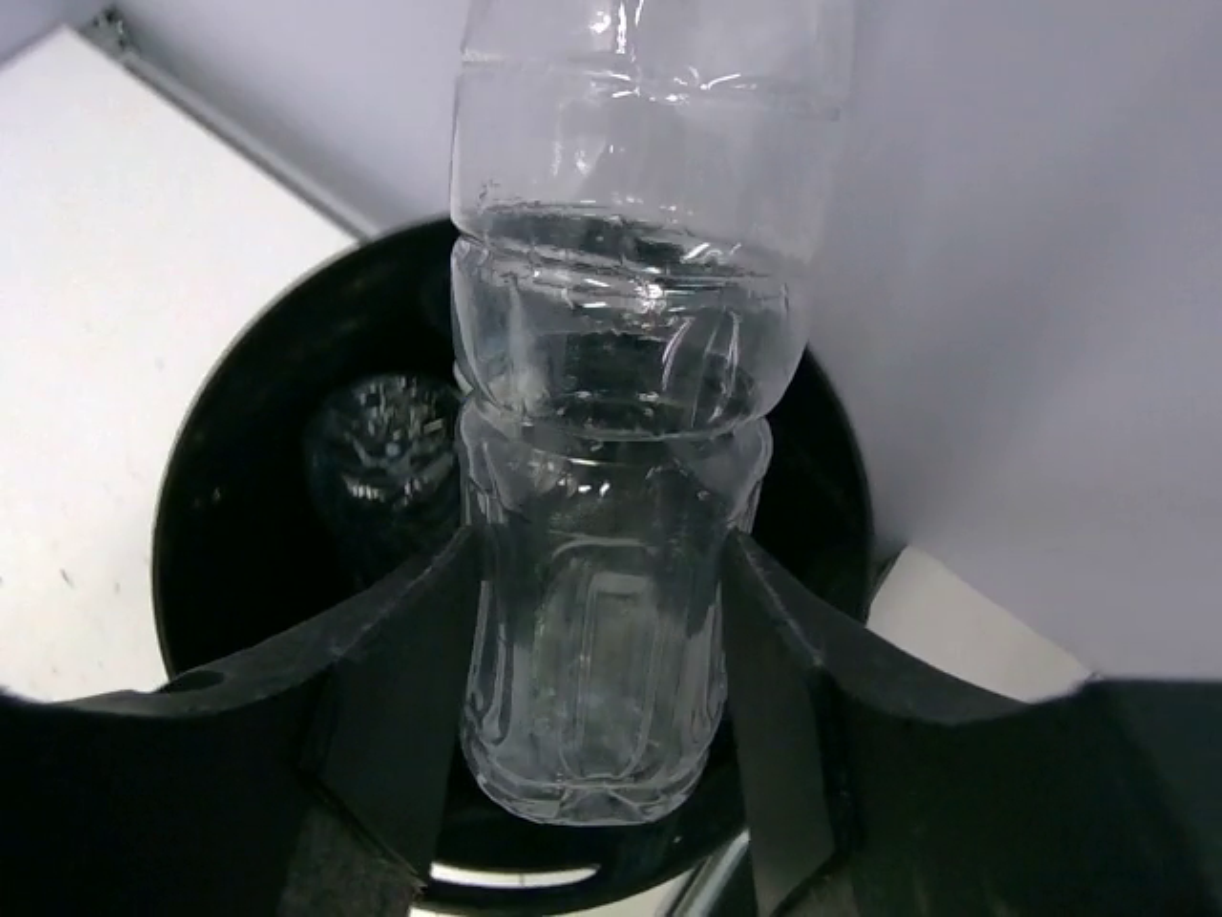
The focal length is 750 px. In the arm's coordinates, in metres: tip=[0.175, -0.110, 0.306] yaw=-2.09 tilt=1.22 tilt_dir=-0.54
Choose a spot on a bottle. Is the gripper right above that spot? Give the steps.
Bottle: pixel (611, 442)
Where the gripper would land: (598, 549)
Offset right in the picture ≈ 0.001 m
Offset up in the picture ≈ 0.018 m
Picture right, in the arm's axes = (cos(yaw), sin(yaw)) = (cos(-2.09), sin(-2.09)) = (-0.496, -0.868)
Picture up, in the arm's axes = (-sin(yaw), cos(yaw)) = (0.868, -0.496)
Move = offset right · picture right + offset up · picture up = 0.001 · (-0.496, -0.868) + 0.018 · (0.868, -0.496) = (0.015, -0.010) m
New position = tip + move = (0.175, -0.110) + (0.015, -0.010) = (0.190, -0.120) m
Length of the move = √(0.015² + (-0.010)²) = 0.018 m
Lined up (within 0.02 m)? 0.018 < 0.02, so yes
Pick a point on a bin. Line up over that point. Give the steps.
Bin: pixel (239, 507)
Where the gripper would land: (598, 549)
Offset right in the picture ≈ -0.100 m
Offset up in the picture ≈ 0.024 m
Picture right, in the arm's axes = (cos(yaw), sin(yaw)) = (cos(-2.09), sin(-2.09)) = (-0.496, -0.868)
Picture up, in the arm's axes = (-sin(yaw), cos(yaw)) = (0.868, -0.496)
Move = offset right · picture right + offset up · picture up = -0.100 · (-0.496, -0.868) + 0.024 · (0.868, -0.496) = (0.070, 0.075) m
New position = tip + move = (0.175, -0.110) + (0.070, 0.075) = (0.245, -0.035) m
Length of the move = √(0.070² + 0.075²) = 0.103 m
Lined up to begin with (within 0.02 m)? 0.103 ≥ 0.02, so no
